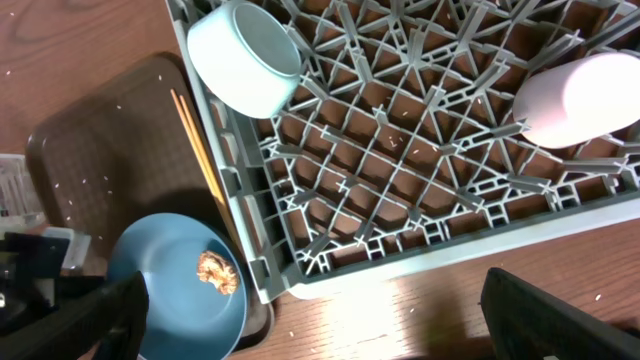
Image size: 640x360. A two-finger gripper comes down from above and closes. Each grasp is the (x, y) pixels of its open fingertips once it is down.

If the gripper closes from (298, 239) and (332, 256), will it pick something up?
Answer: Yes

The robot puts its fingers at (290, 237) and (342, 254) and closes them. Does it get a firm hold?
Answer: Yes

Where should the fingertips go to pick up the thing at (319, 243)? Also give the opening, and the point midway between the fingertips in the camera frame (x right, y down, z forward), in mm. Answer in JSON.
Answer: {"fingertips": [[292, 240], [339, 252]], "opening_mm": 52, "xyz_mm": [-1, 70, 336]}

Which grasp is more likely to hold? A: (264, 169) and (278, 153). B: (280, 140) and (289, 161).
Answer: B

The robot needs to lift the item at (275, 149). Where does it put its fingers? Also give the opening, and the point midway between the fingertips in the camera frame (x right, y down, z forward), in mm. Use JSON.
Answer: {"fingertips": [[264, 160], [306, 142]], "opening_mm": 51, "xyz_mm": [-34, -29, 349]}

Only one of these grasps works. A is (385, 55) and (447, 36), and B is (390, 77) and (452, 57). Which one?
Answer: A

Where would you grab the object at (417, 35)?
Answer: [[398, 51], [432, 37]]

